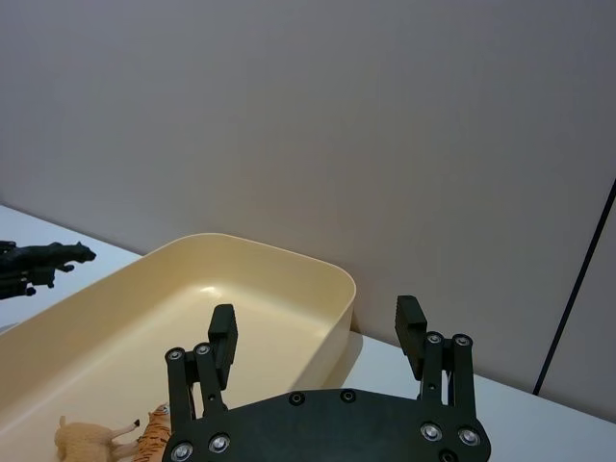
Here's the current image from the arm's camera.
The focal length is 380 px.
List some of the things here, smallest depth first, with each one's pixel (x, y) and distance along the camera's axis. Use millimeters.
tan lion figurine: [75, 442]; 288 mm
beige plastic bin: [96, 355]; 398 mm

